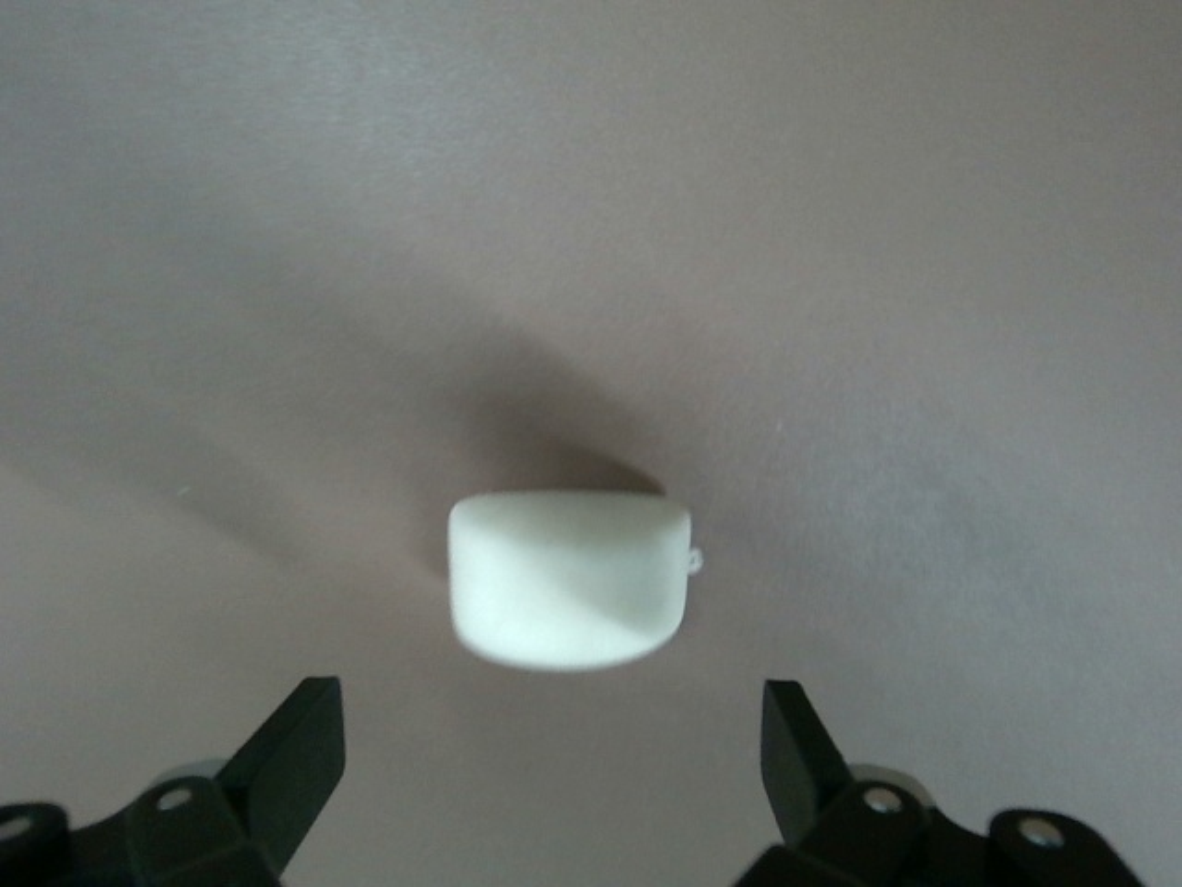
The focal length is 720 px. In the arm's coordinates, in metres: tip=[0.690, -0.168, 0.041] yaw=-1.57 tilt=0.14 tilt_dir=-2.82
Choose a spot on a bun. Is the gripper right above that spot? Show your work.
Bun: at (573, 577)
Where the gripper would land: (554, 622)
Error right in the picture ≈ 0.006 m
Error up in the picture ≈ 0.028 m
Picture right, in the arm's axes = (cos(yaw), sin(yaw)) = (cos(-1.57), sin(-1.57)) = (0.001, -1.000)
Picture up, in the arm's axes = (-sin(yaw), cos(yaw)) = (1.000, 0.001)
Move = error right × picture right + error up × picture up = 0.006 × (0.001, -1.000) + 0.028 × (1.000, 0.001) = (0.028, -0.006) m
Target = tip + move = (0.690, -0.168) + (0.028, -0.006) = (0.718, -0.174) m
Length of the move = √(0.028² + (-0.006)²) = 0.029 m
Lined up (within 0.02 m)? 0.029 ≥ 0.02, so no
